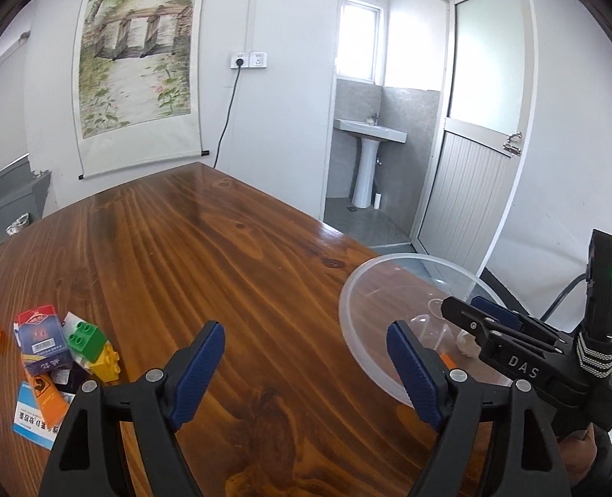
Operator: Looking at this photo, what's the depth of pixel 245,334? A rough figure will do.
Robot: roughly 24 centimeters
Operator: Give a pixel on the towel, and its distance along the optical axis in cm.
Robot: not in the image
Operator: At which pixel can you see the bowl, and how far away, in cm?
Robot: 357,291, 27 centimeters
Operator: Range to pixel 507,362? A rough figure will do.
Robot: roughly 10 centimeters
Operator: Find the wooden table. Give the pixel, then the depth in cm.
Robot: 185,262, 33 centimeters
